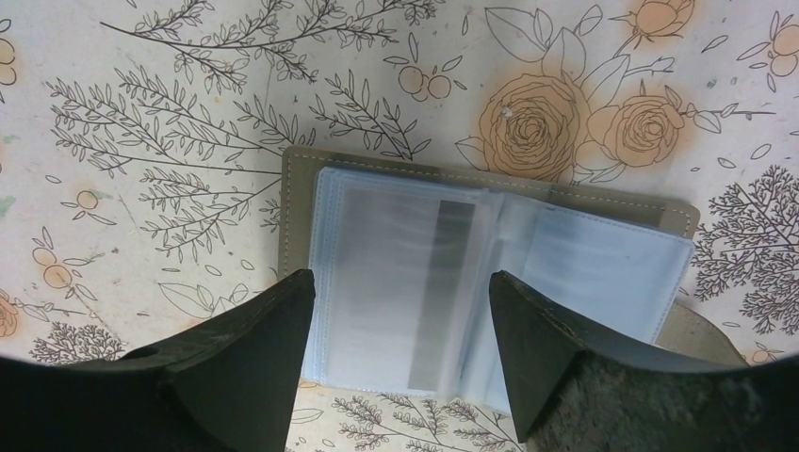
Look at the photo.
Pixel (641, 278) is 0.02 meters above the tabletop.
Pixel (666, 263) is 0.02 meters above the tabletop.
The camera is 0.16 meters above the tabletop.
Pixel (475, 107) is 0.00 meters above the tabletop.
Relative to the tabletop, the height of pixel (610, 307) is 0.02 meters.
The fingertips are 0.02 meters off the tabletop.
